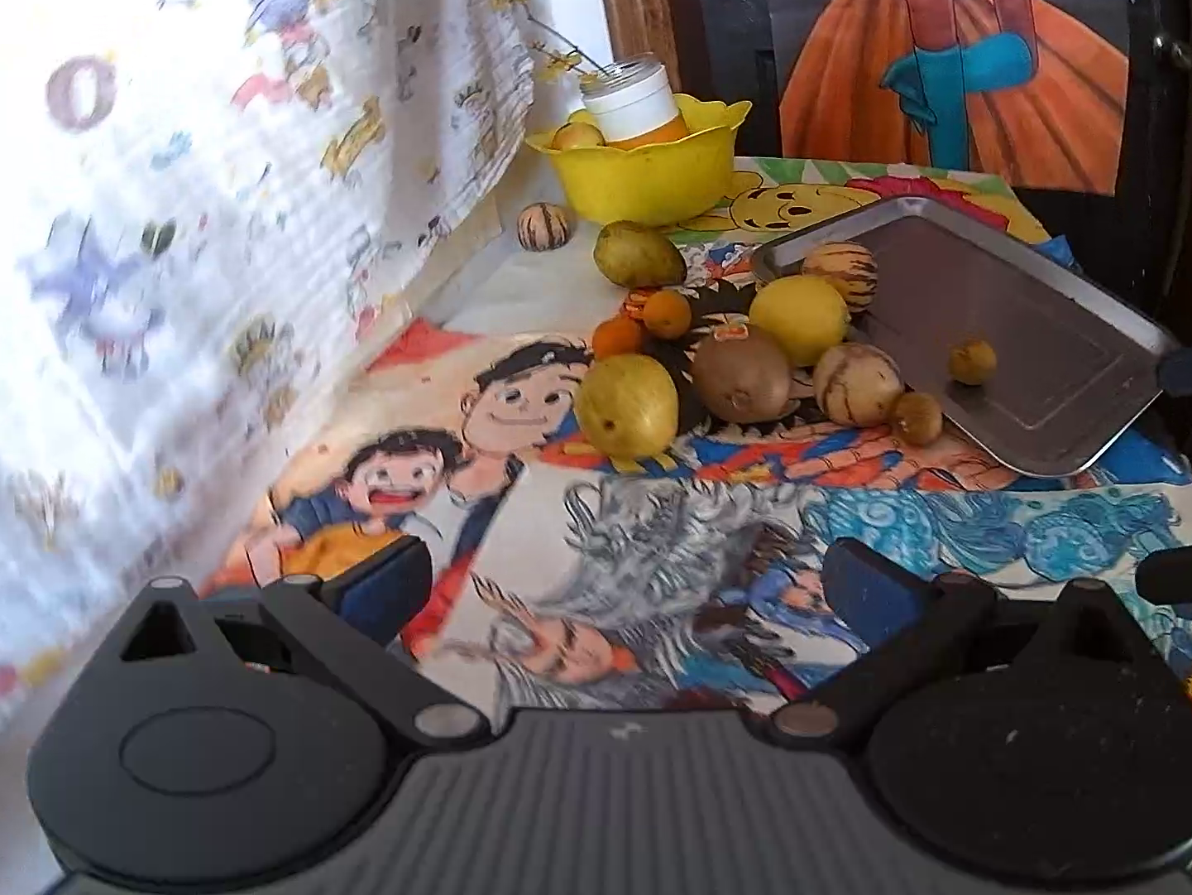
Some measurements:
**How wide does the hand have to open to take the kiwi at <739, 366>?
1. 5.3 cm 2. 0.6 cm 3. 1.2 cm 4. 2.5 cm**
1

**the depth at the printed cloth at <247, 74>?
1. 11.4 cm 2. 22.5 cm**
2

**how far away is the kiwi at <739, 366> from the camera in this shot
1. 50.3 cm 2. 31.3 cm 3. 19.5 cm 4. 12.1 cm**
2

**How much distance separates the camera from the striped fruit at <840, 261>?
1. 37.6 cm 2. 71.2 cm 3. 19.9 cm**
1

